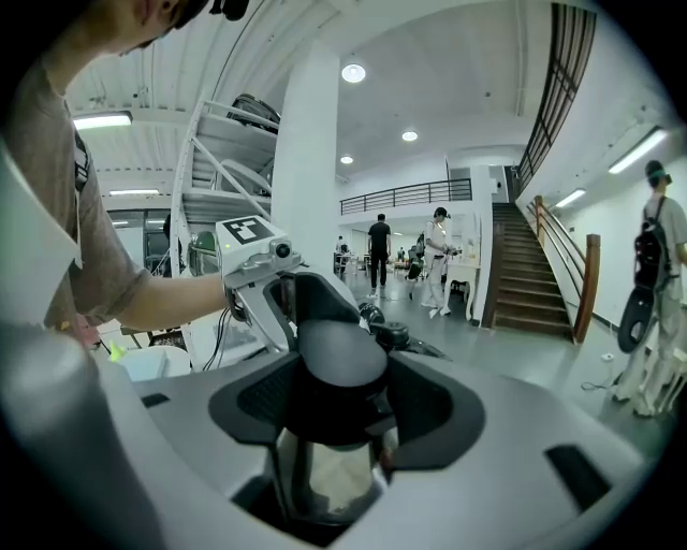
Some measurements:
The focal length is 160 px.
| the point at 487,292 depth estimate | 1.6 m |
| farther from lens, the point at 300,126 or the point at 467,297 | The point at 467,297 |
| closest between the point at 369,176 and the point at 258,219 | The point at 258,219 |
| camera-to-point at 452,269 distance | 2.0 m |
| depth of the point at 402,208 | 6.0 m |
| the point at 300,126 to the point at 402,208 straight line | 6.3 m |
